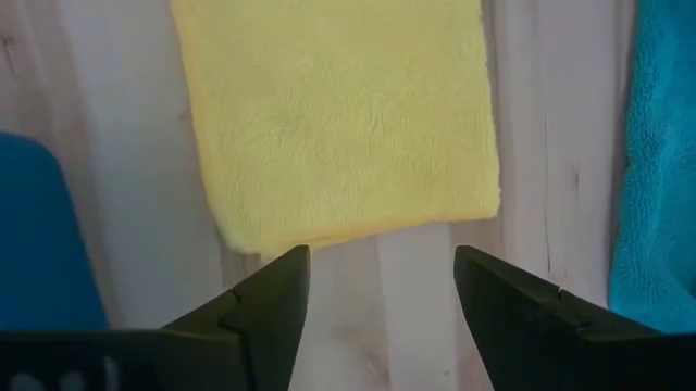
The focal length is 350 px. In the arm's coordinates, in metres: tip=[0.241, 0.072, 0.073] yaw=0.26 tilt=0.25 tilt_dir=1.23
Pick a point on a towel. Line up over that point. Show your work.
Towel: pixel (338, 121)
Going straight down, the gripper lands at: (348, 209)
Offset right in the image: about -0.005 m
Offset up in the image: about 0.046 m
Image right, in the arm's axes = (cos(yaw), sin(yaw)) = (cos(0.26), sin(0.26)) = (0.966, 0.257)
Image up, in the arm's axes = (-sin(yaw), cos(yaw)) = (-0.257, 0.966)
Move = offset right * image right + offset up * image up = -0.005 * (0.966, 0.257) + 0.046 * (-0.257, 0.966) = (-0.017, 0.043) m
New position = tip + move = (0.241, 0.072) + (-0.017, 0.043) = (0.224, 0.115) m
Length of the move = sqrt((-0.017)^2 + 0.043^2) = 0.046 m
Lined up to begin with (within 0.02 m)? 0.046 >= 0.02, so no
